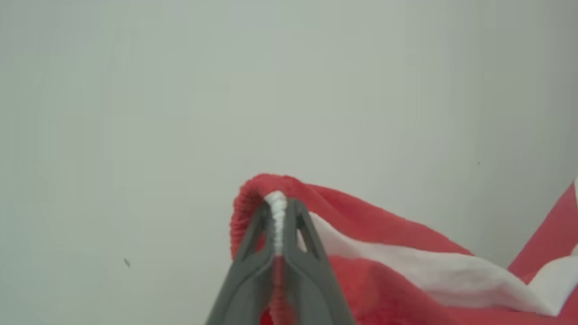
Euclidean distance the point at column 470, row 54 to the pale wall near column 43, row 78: 607 millimeters
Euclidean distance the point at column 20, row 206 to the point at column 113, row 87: 133 millimeters
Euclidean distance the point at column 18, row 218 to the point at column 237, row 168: 208 millimeters
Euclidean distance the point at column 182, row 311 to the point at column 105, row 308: 77 millimeters
